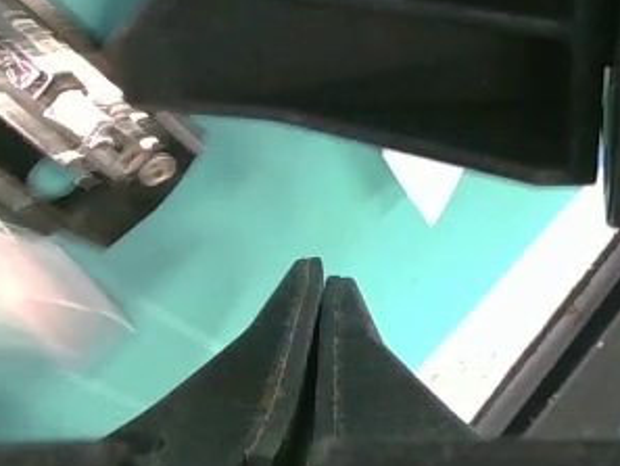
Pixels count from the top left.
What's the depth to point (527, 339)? 25.9 centimeters
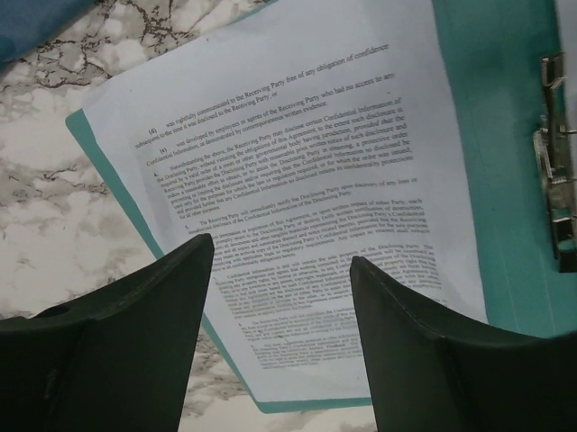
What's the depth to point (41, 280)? 31.6 centimeters
